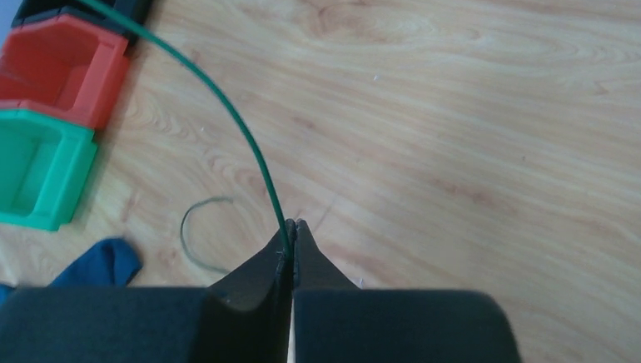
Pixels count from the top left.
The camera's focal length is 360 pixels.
Input: is the point at column 449, row 234 nearer to camera compared to the point at column 51, row 33
A) Yes B) No
Output: A
